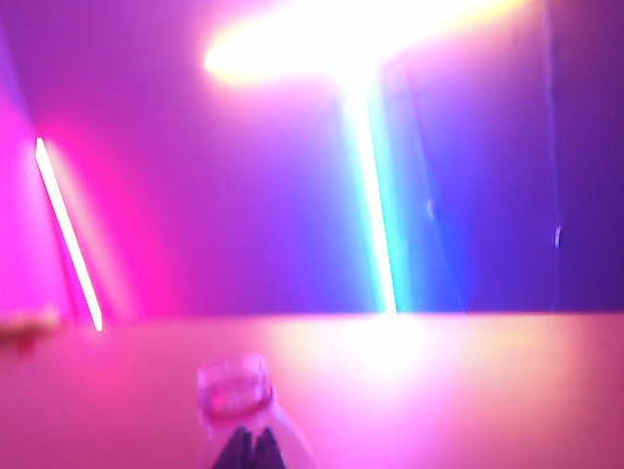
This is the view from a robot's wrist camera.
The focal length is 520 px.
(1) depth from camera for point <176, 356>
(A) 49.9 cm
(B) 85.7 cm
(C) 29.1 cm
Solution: (B) 85.7 cm
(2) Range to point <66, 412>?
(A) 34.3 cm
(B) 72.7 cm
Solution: (B) 72.7 cm
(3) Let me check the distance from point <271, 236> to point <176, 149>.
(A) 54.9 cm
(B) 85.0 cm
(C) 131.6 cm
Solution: (A) 54.9 cm
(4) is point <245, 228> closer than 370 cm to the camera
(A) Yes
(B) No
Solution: (A) Yes
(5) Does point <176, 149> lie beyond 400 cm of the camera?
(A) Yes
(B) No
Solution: (B) No
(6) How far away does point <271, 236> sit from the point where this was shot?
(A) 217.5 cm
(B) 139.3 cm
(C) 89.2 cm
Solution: (A) 217.5 cm
